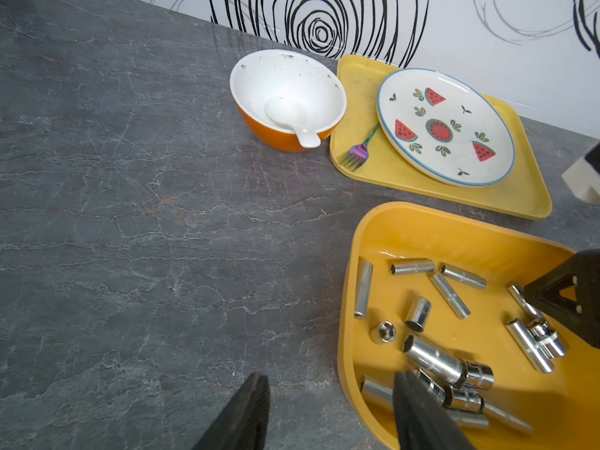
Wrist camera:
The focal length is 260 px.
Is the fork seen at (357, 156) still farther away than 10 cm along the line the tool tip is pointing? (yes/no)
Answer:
Yes.
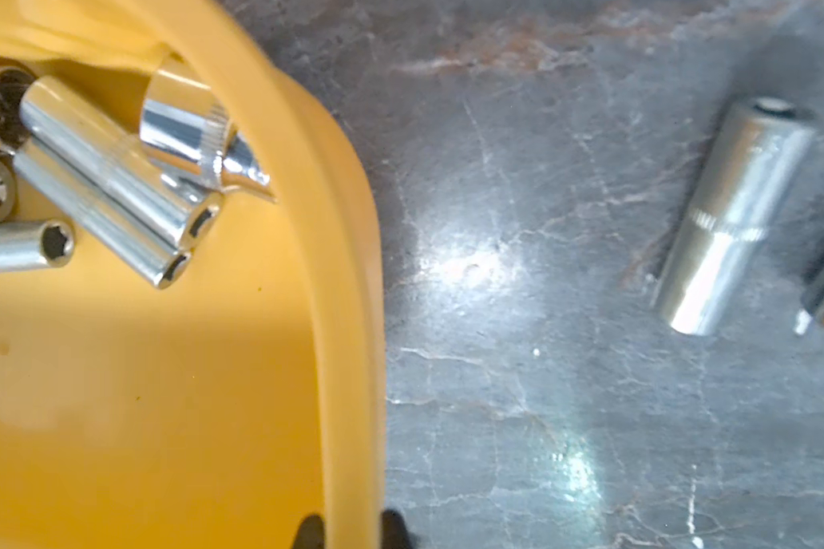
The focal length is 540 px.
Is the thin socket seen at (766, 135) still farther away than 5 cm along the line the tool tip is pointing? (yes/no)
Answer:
No.
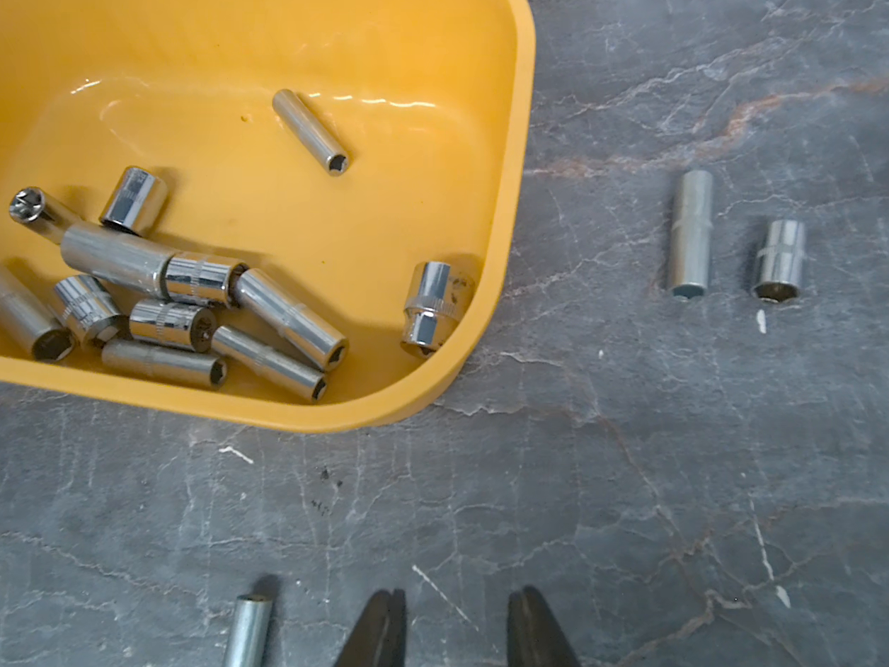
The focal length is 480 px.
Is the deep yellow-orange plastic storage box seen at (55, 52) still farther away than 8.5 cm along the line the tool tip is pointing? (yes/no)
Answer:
Yes.
